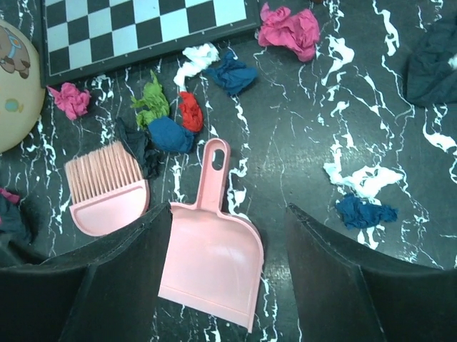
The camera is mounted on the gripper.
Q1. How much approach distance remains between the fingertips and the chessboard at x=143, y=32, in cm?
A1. Estimated 28.7 centimetres.

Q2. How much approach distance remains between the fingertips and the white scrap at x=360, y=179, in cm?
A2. Estimated 10.6 centimetres.

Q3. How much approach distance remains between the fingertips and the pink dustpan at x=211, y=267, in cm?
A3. Estimated 4.8 centimetres.

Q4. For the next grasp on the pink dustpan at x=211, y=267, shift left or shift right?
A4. Easy: left.

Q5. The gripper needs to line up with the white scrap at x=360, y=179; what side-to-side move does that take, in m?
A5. Roughly 0.141 metres right for the white scrap at x=360, y=179.

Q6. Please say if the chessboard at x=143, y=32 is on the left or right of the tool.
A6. The chessboard at x=143, y=32? left.

